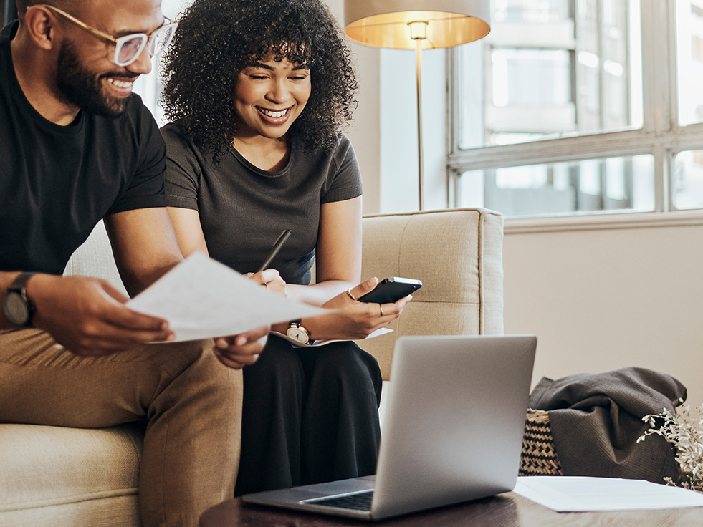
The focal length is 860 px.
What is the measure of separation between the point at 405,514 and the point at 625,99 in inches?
95.5

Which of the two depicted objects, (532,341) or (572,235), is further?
(572,235)

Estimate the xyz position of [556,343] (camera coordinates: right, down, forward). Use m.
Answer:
(0.68, 0.27, 2.86)

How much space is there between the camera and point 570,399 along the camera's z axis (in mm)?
2000

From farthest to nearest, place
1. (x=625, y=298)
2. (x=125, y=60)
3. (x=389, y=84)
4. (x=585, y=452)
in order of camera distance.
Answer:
(x=389, y=84) → (x=625, y=298) → (x=585, y=452) → (x=125, y=60)

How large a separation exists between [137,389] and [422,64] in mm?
2361

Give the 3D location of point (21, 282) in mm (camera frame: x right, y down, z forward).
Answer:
(-366, 21, 952)

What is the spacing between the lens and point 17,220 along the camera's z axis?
124 cm

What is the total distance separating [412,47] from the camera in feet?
9.02

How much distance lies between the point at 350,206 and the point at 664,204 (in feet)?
4.95

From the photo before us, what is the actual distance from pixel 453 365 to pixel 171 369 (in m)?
0.51

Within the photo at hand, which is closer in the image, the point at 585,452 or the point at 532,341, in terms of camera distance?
the point at 532,341

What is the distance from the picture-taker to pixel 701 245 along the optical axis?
102 inches

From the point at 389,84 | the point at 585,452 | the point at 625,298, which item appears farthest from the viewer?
the point at 389,84

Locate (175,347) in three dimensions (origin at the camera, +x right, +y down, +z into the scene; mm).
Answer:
(-255, 122, 1245)

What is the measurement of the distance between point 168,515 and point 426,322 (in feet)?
2.90

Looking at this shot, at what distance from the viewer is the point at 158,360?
1243 mm

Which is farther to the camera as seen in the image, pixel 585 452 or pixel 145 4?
pixel 585 452

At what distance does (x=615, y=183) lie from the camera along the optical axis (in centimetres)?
300

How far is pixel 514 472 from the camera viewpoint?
1018 millimetres

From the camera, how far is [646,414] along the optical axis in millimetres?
1881

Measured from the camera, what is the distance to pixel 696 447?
1685mm

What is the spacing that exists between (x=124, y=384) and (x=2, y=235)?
0.28 m
